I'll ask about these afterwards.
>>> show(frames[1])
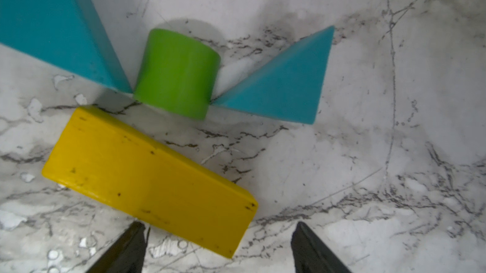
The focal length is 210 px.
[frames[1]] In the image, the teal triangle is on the left.
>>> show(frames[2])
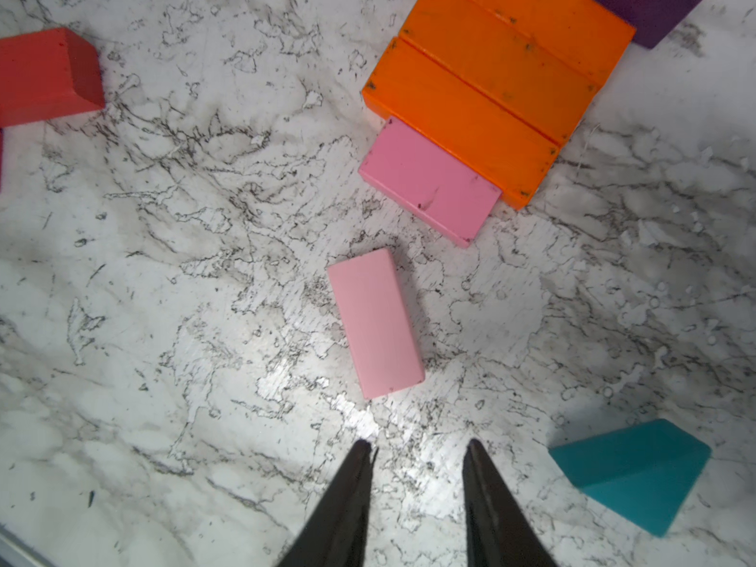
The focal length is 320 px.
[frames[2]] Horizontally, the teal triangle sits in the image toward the right.
